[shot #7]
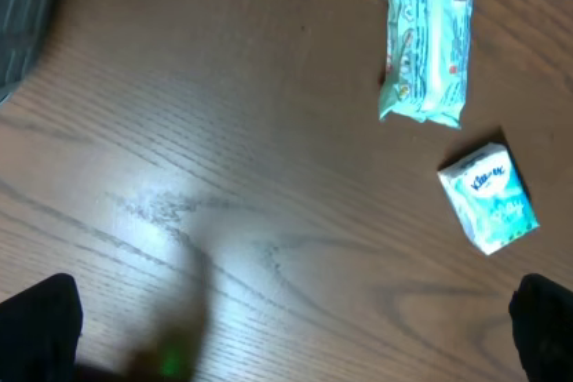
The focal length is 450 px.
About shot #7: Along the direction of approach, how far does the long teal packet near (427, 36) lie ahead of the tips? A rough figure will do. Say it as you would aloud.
two hundred thirty-eight millimetres
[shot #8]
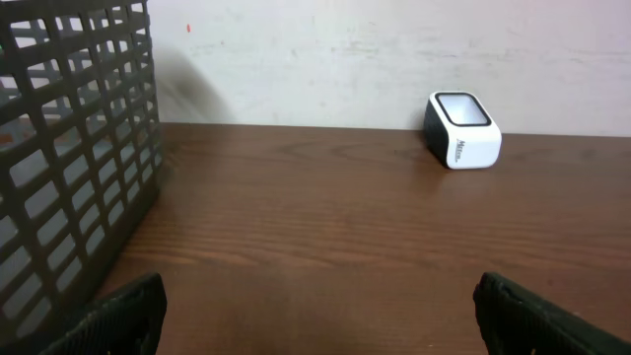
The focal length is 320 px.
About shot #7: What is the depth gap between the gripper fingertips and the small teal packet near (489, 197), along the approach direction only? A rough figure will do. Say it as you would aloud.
two hundred seventeen millimetres
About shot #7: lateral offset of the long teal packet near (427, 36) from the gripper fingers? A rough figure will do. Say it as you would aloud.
right ninety-three millimetres
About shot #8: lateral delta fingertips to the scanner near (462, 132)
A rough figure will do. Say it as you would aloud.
right two hundred nine millimetres
